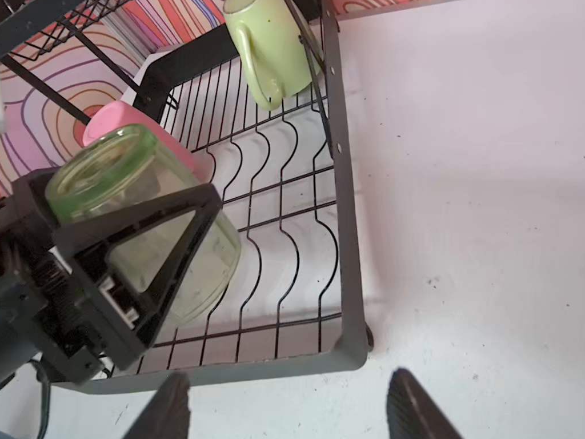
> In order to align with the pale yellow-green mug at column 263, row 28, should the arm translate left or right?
Left
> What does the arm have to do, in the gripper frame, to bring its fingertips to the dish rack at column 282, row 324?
Right by 0.4cm, down by 14.7cm, forward by 15.7cm
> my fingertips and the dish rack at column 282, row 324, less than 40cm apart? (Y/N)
Y
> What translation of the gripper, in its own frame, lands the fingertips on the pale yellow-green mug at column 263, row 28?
Left by 1.3cm, up by 3.5cm, forward by 34.3cm
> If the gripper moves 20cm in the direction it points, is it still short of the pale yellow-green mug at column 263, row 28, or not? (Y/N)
Y
